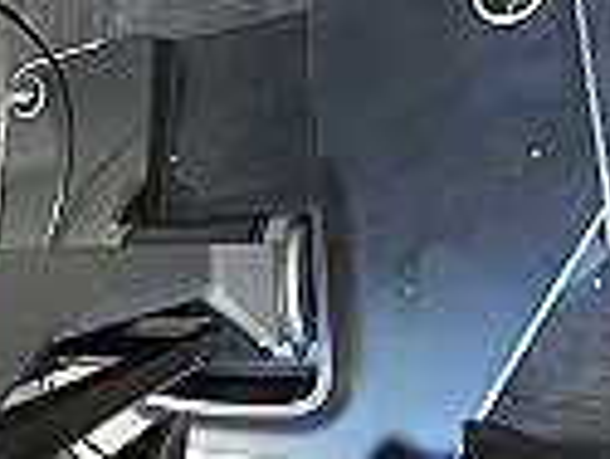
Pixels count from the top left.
Query: From the camera, how far is the surface at (358, 329)? (in inches)
Result: 15.1
Query: Based on this photo, what's the distance between the surface at (300, 388) and the surface at (519, 222)? (in inches)
Result: 9.4
Query: whats closer to the camera the surface at (519, 222) or the surface at (56, 158)
Result: surface at (519, 222)
Query: Depth of the surface at (80, 85) from the viewer? (in inches)
Result: 19.6
